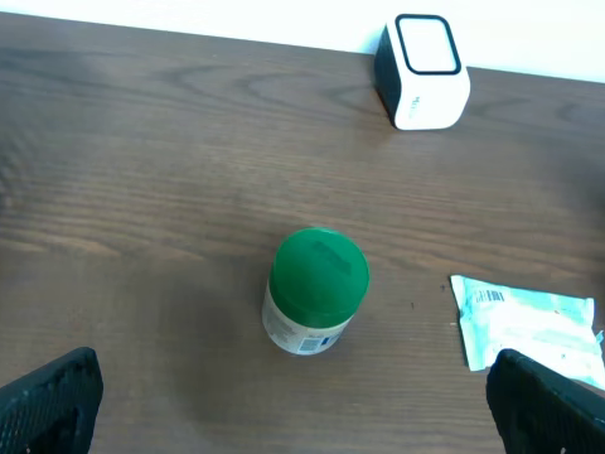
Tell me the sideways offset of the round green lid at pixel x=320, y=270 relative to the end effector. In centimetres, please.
Maybe 1.9 cm right.
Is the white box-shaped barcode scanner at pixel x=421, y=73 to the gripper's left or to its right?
Going by the photo, right.
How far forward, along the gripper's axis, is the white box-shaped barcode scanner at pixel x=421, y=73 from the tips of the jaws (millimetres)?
417 mm in the pointing direction.
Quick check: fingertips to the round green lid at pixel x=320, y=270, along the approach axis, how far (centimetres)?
I'd say 16.0 cm.
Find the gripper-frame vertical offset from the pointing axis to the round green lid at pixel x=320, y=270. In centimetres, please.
It's 7.2 cm down.
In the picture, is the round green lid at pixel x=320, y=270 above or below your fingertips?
The round green lid at pixel x=320, y=270 appears above the fingertips in the picture.
